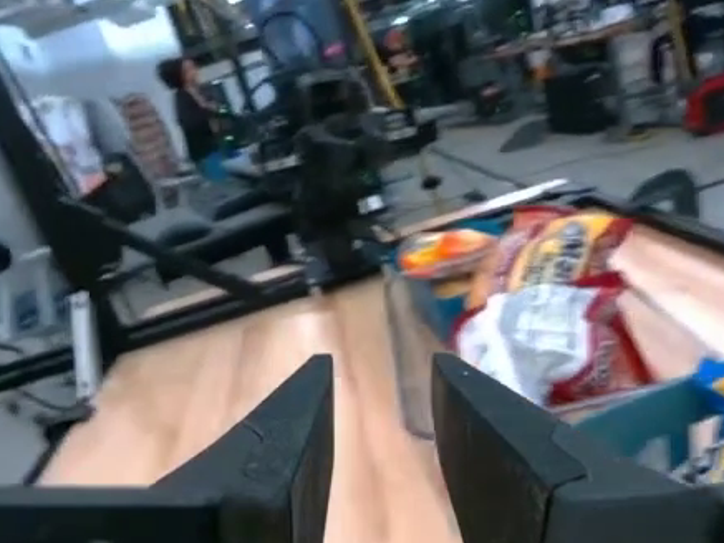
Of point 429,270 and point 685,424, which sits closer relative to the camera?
point 685,424

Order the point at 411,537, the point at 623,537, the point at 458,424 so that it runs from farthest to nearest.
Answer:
the point at 411,537, the point at 458,424, the point at 623,537

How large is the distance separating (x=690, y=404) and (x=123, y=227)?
700 mm

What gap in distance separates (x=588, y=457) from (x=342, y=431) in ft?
1.341

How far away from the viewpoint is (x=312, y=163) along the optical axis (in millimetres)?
568

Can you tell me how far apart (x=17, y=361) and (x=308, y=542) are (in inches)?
35.60

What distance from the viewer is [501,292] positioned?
0.387 meters

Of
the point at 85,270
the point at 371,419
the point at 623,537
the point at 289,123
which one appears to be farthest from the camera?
the point at 85,270

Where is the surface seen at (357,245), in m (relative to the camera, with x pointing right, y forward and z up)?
(-0.008, 0.775, 0.036)

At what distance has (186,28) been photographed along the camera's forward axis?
4187 millimetres

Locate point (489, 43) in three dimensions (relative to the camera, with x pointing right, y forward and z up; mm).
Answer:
(1088, 4696, 1952)

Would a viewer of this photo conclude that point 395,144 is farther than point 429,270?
Yes

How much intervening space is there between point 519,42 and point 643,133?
1425 millimetres

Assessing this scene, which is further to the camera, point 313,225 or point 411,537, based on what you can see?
point 313,225

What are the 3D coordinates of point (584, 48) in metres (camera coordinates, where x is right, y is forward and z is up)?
(1.673, 4.161, 1.683)

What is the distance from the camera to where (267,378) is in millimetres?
579

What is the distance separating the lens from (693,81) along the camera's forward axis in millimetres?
3464

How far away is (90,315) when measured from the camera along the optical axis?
28.06 inches

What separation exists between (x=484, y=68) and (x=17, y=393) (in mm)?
4760

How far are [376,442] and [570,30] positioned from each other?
4388 millimetres

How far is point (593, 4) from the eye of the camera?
417.2 centimetres

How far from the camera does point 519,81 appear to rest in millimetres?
4818

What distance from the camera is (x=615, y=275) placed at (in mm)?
344
